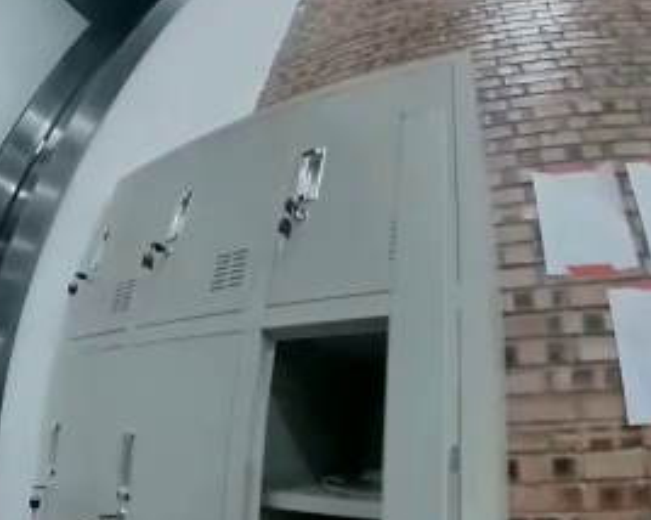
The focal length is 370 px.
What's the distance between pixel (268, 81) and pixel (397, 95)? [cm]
140.1
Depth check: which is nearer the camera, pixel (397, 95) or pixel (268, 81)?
pixel (397, 95)
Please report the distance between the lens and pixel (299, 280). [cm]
49.0
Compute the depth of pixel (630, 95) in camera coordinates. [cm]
85.1
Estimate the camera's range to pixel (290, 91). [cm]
164.4
